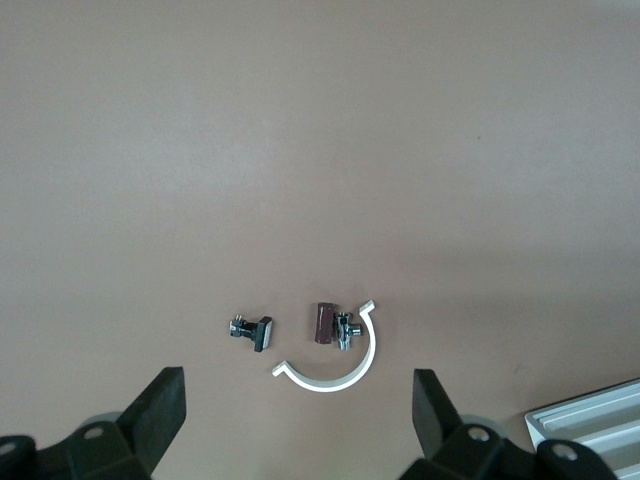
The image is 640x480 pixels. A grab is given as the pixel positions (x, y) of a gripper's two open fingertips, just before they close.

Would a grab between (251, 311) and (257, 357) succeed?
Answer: Yes

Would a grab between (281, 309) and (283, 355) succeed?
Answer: No

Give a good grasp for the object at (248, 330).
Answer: [[227, 336], [276, 322]]

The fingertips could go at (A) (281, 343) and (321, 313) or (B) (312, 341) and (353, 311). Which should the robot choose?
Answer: B

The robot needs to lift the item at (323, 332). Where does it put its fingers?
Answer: [[329, 347], [344, 305]]

